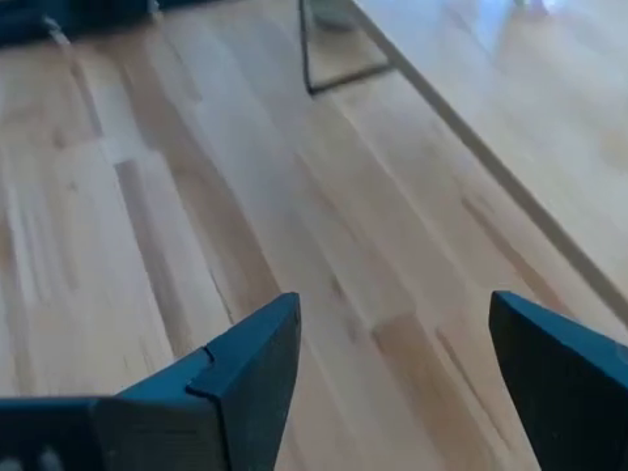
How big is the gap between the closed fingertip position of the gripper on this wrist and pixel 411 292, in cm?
23.0

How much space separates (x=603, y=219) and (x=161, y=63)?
462 millimetres

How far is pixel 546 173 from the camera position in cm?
20.2

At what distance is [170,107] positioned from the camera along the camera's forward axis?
17.60 inches

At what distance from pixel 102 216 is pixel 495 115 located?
1.056ft

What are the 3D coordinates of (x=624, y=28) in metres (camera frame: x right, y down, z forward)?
(0.210, -0.141, 0.262)

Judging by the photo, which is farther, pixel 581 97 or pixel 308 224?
pixel 308 224

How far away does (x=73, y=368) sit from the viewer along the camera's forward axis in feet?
1.022

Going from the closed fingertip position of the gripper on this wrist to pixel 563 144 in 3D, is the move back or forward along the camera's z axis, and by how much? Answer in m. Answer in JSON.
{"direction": "forward", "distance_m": 0.104}

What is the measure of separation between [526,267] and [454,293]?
2.70 inches

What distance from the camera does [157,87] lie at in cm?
46.4

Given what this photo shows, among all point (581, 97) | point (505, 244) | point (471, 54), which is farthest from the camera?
point (505, 244)

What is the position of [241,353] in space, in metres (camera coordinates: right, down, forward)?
(-0.012, 0.020, 0.073)

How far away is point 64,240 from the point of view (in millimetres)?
369

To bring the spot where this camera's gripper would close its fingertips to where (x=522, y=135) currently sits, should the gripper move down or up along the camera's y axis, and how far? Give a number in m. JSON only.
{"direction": "up", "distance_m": 0.073}

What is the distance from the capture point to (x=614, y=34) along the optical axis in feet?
0.850

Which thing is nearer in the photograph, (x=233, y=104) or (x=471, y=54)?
(x=471, y=54)

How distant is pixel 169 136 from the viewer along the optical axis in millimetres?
426

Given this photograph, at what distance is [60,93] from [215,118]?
0.540 feet

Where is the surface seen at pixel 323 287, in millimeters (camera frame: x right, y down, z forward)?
(9, 41, 334)

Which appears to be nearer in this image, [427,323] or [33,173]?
[427,323]

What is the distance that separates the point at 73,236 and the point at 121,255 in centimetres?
4.7

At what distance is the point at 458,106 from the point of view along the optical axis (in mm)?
230

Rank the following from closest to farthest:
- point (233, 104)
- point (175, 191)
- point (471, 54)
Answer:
point (471, 54), point (175, 191), point (233, 104)

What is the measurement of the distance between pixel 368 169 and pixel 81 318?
0.857 ft

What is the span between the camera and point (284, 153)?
0.409 m

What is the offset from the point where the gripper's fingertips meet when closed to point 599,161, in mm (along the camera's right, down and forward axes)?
(126, -58, 98)
